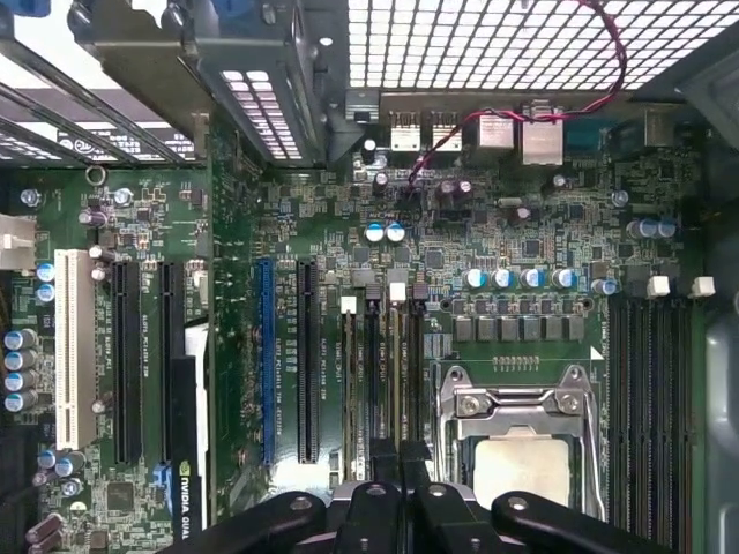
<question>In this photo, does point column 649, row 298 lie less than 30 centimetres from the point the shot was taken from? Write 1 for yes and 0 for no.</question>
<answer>1</answer>
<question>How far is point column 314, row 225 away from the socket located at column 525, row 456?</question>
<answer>14.1 centimetres</answer>
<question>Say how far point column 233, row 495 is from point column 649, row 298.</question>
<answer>18.9 centimetres</answer>
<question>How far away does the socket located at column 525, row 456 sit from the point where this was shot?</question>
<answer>20.5 centimetres</answer>
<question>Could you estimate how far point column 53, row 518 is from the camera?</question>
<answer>20.5 centimetres</answer>
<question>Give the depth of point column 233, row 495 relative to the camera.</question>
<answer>15.5 centimetres</answer>
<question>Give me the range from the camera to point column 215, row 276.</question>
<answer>13.9 centimetres</answer>
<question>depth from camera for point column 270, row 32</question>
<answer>10.0 centimetres</answer>
